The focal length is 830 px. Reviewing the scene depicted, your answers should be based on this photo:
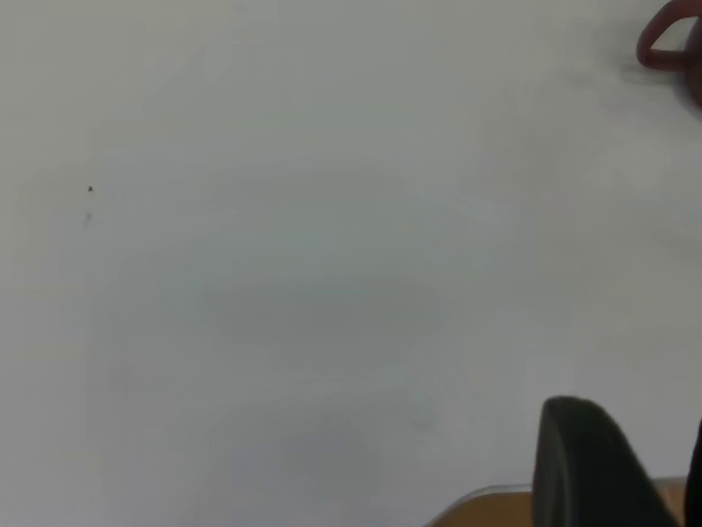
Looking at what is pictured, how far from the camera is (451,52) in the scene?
60.6cm

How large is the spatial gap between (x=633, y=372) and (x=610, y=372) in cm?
1.3

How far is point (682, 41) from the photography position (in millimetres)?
601

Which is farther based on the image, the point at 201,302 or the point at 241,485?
the point at 201,302

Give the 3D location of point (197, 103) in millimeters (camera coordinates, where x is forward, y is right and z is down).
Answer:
(591, -109, -114)

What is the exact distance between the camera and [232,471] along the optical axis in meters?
0.471

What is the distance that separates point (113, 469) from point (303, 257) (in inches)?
6.75

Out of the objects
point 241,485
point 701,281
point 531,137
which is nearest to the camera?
point 241,485

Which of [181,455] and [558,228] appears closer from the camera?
[181,455]

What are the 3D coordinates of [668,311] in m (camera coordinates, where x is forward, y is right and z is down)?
(0.510, 0.191, 0.029)

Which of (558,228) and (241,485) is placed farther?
(558,228)

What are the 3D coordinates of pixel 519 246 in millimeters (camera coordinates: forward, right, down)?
(533, 107, -11)

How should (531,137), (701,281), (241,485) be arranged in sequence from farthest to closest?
1. (531,137)
2. (701,281)
3. (241,485)

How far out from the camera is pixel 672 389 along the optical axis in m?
0.488

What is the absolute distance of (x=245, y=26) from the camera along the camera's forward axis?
623 mm

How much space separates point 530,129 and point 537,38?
0.264ft

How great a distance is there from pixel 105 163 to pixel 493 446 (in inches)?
12.51

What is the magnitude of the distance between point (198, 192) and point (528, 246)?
0.220 m

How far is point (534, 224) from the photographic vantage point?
540mm

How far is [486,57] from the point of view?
0.604 meters

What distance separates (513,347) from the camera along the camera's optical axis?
502 mm

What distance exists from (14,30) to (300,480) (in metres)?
0.405

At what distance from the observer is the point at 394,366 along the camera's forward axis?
19.61 inches
